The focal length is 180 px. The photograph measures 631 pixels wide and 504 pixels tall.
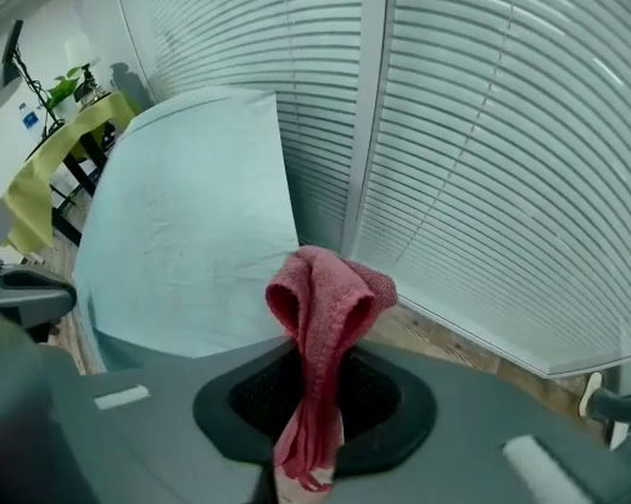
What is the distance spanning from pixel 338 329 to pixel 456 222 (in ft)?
1.361

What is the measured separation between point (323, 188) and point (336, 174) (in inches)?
2.85

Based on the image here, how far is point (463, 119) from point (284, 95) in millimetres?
364

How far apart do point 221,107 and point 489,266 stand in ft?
2.079

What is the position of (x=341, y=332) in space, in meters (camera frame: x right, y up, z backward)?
(0.012, -0.037, -0.081)

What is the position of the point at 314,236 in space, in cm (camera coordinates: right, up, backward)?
(-0.3, 6.0, -72.4)

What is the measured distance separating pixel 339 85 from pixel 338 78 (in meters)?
0.014

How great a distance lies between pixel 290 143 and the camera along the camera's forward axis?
0.431 metres

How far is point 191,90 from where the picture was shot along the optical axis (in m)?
0.452

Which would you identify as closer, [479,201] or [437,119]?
[437,119]

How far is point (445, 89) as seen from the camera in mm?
183

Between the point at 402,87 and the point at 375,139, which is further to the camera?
the point at 375,139

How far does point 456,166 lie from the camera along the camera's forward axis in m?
0.265

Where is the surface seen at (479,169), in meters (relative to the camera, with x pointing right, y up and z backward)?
(0.292, 0.142, -0.242)

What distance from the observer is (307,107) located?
0.329 metres

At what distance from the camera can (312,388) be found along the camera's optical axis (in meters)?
0.086

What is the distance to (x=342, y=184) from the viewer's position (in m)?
0.443

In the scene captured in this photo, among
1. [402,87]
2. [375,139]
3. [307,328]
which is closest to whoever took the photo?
[307,328]

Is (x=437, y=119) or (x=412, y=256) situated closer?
(x=437, y=119)

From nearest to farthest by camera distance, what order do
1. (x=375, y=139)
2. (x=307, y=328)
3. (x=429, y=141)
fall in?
(x=307, y=328), (x=429, y=141), (x=375, y=139)

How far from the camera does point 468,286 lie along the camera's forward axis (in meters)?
0.449

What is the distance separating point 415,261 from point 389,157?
0.321 meters

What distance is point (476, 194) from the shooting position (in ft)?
0.902
